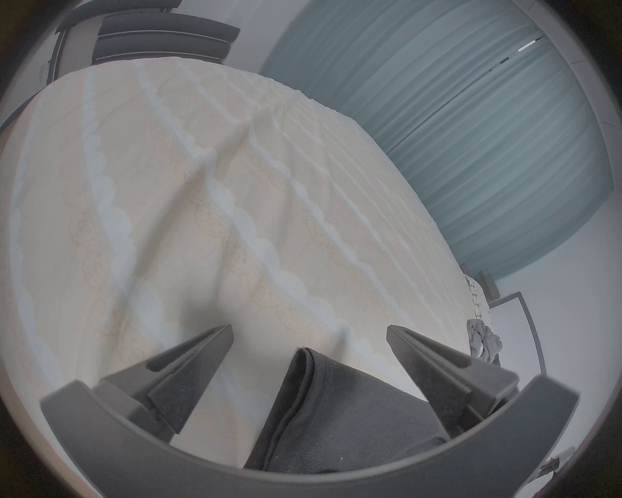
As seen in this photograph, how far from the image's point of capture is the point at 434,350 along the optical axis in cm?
5.5

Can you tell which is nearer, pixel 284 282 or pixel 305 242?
pixel 284 282

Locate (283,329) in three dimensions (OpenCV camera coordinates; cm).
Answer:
(-1.7, 5.0, 9.8)

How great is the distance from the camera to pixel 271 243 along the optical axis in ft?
0.387

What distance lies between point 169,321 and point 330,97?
67.19 inches

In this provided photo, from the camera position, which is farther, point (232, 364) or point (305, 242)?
point (305, 242)

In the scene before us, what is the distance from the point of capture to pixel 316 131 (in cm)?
29.7

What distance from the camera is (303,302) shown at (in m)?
0.115

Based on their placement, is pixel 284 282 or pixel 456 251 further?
pixel 456 251

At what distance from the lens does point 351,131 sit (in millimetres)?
594

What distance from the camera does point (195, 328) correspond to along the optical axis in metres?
0.068

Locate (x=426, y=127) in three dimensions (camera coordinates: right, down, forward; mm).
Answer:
(879, -926, 939)

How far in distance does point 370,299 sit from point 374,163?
1.629 feet

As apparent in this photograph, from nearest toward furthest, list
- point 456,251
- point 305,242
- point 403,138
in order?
point 305,242 → point 403,138 → point 456,251

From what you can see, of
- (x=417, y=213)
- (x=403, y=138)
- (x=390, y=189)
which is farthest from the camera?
(x=403, y=138)

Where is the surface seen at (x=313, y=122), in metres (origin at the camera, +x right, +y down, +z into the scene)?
(0.006, -0.283, 0.319)

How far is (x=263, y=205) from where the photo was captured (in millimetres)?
127

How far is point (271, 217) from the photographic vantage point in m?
0.128

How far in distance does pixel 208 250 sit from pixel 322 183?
15.6cm

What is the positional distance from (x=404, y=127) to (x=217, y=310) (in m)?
1.560

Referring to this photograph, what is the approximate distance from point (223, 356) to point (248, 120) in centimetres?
23.2

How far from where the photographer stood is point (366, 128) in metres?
1.145

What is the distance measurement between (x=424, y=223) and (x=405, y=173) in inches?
33.42
